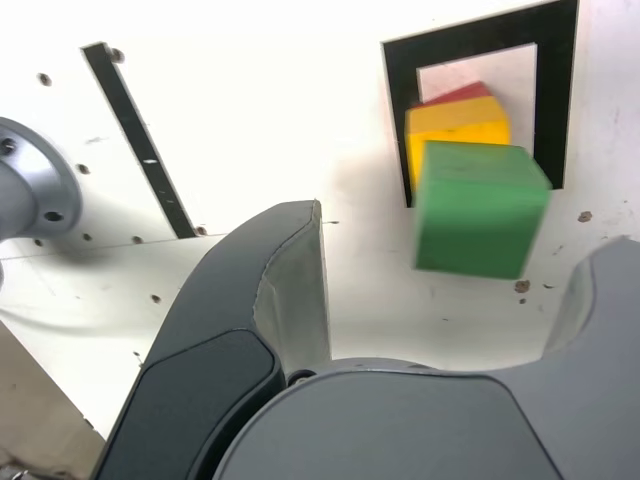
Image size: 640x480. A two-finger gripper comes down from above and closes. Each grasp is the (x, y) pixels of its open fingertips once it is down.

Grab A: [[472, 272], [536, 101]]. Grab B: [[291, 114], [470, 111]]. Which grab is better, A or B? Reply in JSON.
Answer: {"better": "A", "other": "slips"}

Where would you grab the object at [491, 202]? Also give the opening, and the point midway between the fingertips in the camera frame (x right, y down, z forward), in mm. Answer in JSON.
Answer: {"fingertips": [[385, 196], [561, 183]], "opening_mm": 66, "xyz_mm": [61, -20, 156]}

